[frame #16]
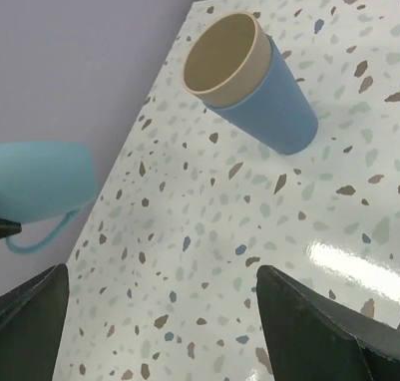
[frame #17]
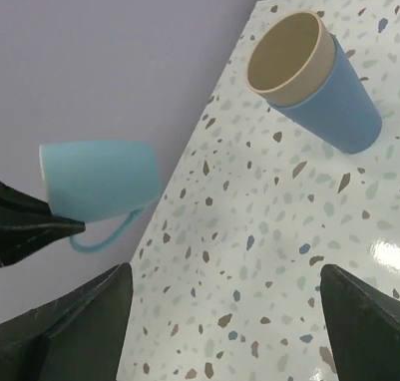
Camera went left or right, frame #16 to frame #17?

left

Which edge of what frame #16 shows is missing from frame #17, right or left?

right

